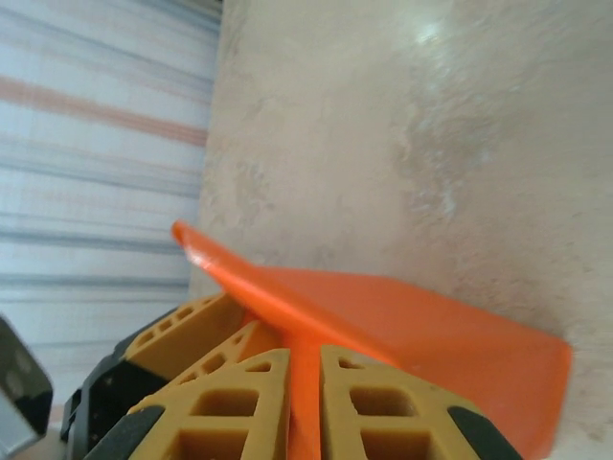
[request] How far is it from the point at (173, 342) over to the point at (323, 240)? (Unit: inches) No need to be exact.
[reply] 9
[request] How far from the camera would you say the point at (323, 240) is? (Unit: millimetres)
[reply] 401
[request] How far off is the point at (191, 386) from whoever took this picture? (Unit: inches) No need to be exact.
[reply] 3
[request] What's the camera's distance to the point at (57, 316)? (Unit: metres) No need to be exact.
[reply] 0.64
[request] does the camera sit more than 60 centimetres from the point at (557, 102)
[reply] No
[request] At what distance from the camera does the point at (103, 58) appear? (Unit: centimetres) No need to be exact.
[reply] 66
